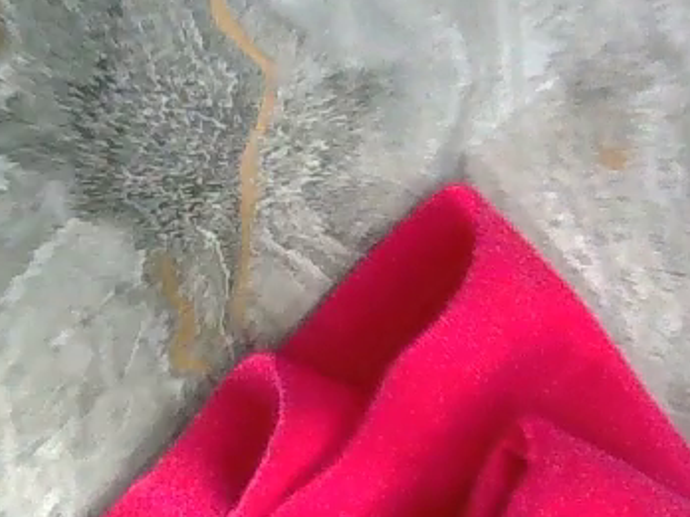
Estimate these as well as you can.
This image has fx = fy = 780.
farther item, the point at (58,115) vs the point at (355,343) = point at (355,343)
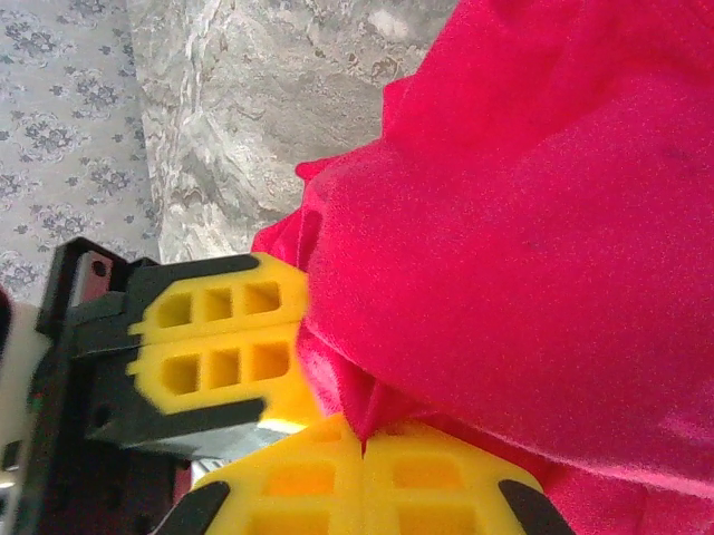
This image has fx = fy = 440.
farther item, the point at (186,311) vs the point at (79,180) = point at (79,180)
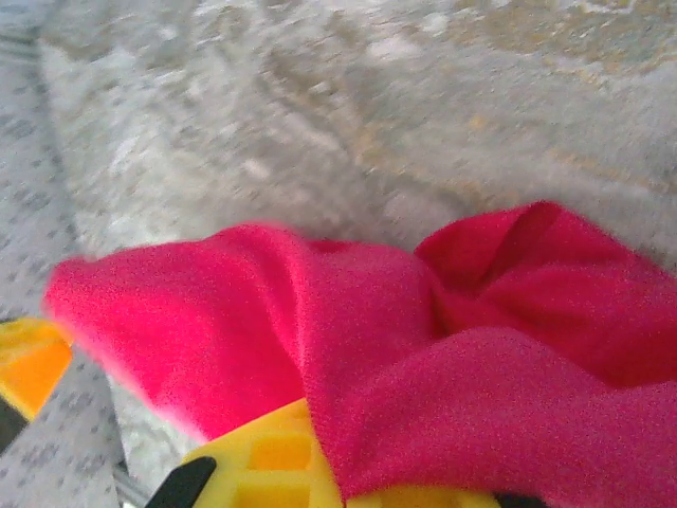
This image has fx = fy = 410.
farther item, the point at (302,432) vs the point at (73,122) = point at (73,122)
